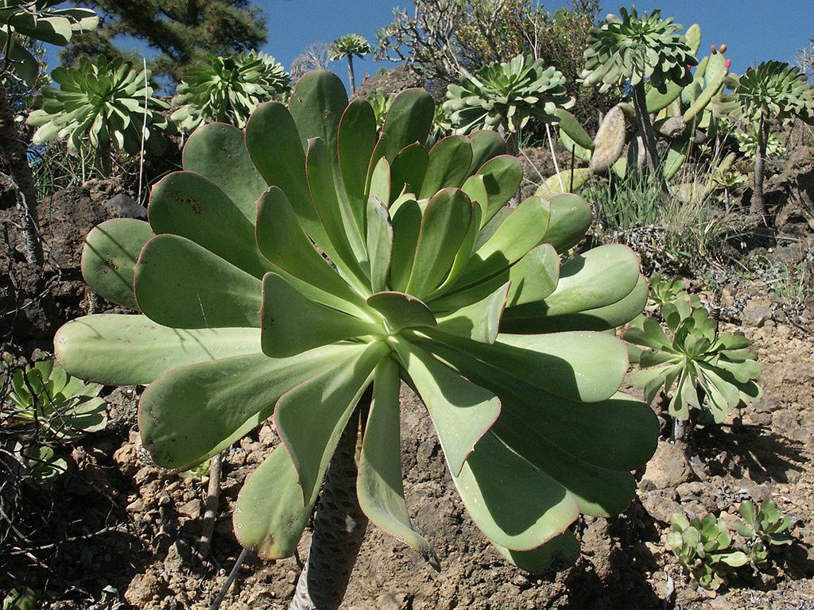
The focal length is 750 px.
(1) Is the plant stem located at x=649, y=140 less than 1.4 meters from the camera?
Solution: No.
(2) Tell me the distance between the background aeonium plant located at x=640, y=64 and the plant stem located at x=649, y=140.
Solution: 0.32 meters.
(3) The point at x=656, y=256 is how far from the point at x=609, y=285?
Solution: 1.48 meters.
(4) distance from camera to the background aeonium plant located at x=640, y=64?
Solution: 2.62 meters.
(5) Say which is nearer to the lens: the point at x=726, y=362 or the point at x=167, y=508.
Solution: The point at x=167, y=508.
(6) What distance separates the point at x=726, y=362 from the point at x=167, y=508?
Solution: 1.27 meters.
(7) Tell me how far into the scene the point at x=656, y=256 sits, measured from the camera.
Solution: 2.44 meters.
